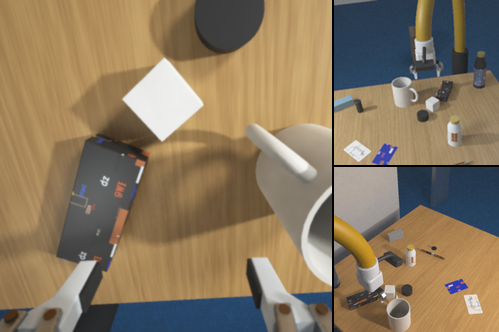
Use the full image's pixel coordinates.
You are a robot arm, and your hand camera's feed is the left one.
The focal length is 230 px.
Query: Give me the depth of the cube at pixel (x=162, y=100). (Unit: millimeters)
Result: That's 155 mm.
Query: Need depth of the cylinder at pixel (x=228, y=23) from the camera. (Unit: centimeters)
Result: I'd say 14.7 cm.
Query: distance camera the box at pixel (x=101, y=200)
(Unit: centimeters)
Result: Around 19.9 cm.
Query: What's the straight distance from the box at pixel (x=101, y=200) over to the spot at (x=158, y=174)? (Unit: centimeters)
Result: roughly 5.2 cm
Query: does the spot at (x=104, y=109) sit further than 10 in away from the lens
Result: No
